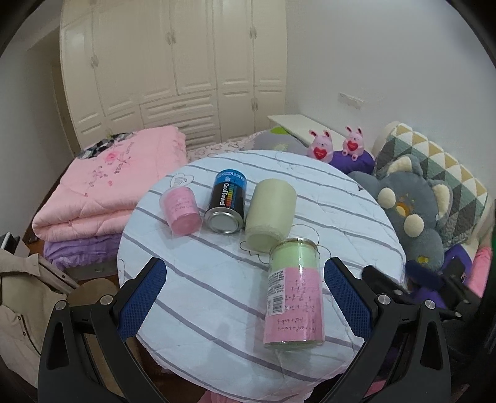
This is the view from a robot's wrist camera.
After turning the picture upside down, would the pink-and-green cup located at <293, 294> end up nearer the top edge than the small pink cup located at <182, 211>?
[A] no
[B] yes
-> B
If the photo were rotated 180 degrees, which side of the pale green cup located at <270, 215> would the small pink cup located at <182, 211> be on, right or left?
[A] right
[B] left
-> A
Would the pink-and-green cup located at <293, 294> need a longer hook than the pale green cup located at <270, 215> to pull it in to the camera?
[A] yes
[B] no
-> B
Seen from the camera, does reaching the small pink cup located at <182, 211> from its left put the hand between the pink-and-green cup located at <293, 294> and the small pink cup located at <182, 211>?
[A] yes
[B] no
-> B
